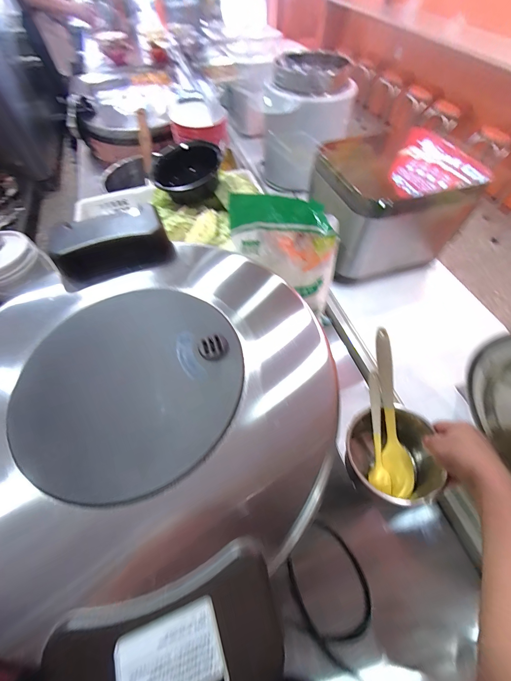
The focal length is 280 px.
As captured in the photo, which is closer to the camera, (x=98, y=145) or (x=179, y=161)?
(x=179, y=161)

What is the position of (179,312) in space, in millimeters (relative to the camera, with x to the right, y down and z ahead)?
(-81, -30, 297)

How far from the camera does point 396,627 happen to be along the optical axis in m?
0.56

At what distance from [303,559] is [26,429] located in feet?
2.64

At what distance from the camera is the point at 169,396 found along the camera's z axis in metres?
0.25

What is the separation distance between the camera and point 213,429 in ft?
0.77

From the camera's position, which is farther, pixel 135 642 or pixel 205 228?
pixel 205 228

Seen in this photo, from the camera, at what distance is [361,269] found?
696 mm

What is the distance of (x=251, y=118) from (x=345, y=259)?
2.804 ft

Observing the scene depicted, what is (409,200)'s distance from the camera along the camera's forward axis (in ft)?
1.83

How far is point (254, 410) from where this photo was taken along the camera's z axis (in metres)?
0.32

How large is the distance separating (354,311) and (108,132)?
1.14 metres

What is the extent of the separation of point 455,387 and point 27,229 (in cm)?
241.7

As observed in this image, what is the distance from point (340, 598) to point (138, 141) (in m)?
1.56

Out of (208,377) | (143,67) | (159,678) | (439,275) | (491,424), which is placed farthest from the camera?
(143,67)

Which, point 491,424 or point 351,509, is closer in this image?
point 491,424

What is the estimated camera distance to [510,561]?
0.675ft

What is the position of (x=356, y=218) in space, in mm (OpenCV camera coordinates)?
(219, -265, 600)

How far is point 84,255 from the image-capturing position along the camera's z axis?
0.33 meters

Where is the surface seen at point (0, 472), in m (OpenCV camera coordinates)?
(-1.082, 0.562, 1.179)

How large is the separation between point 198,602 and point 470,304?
0.90 meters

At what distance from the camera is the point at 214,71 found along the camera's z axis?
1.87 meters

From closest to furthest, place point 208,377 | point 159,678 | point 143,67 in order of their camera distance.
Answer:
1. point 159,678
2. point 208,377
3. point 143,67
